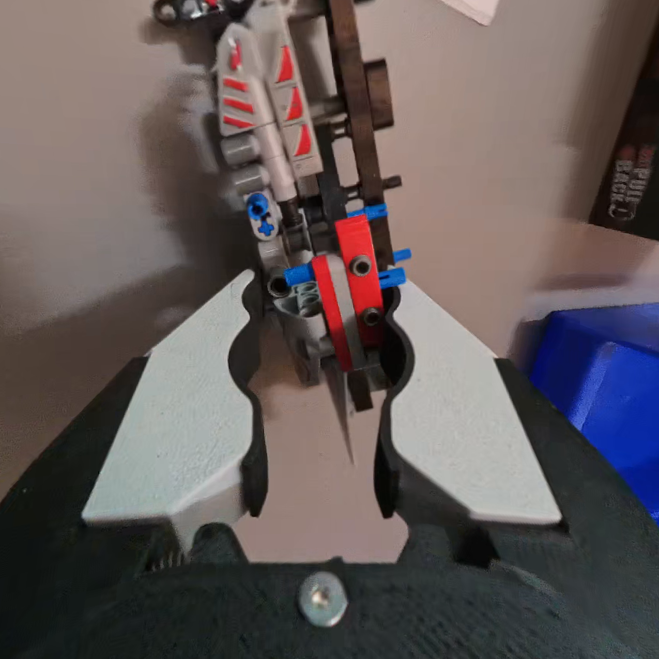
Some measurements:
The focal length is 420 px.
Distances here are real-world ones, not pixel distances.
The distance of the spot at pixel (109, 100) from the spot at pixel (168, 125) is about 0.021 m.
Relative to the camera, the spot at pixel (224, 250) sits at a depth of 0.188 m.
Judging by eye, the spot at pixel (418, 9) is 0.172 m from the camera.
